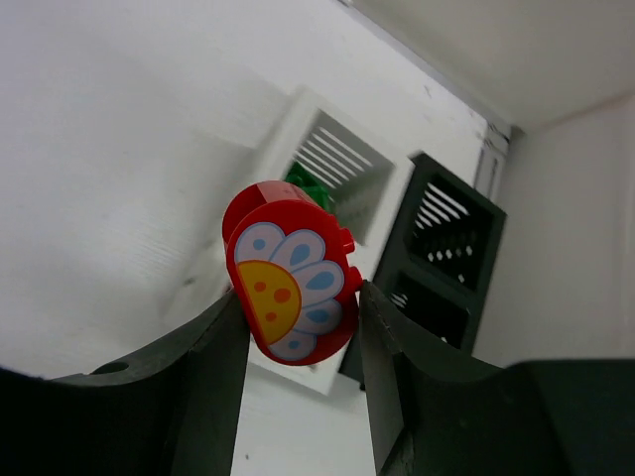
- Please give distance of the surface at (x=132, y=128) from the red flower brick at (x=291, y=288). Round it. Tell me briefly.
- 29 cm
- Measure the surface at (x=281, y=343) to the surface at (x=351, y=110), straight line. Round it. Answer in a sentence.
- My estimate is 38 cm.
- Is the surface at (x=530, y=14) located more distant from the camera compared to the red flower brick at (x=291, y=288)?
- yes
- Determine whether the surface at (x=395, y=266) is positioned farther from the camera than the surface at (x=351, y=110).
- no
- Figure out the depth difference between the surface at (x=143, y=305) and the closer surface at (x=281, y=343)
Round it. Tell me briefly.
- 20 cm.
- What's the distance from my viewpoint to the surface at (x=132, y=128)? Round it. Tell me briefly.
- About 35 cm from the camera.
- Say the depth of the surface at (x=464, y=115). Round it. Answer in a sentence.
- The camera is 54 cm from the surface at (x=464, y=115).
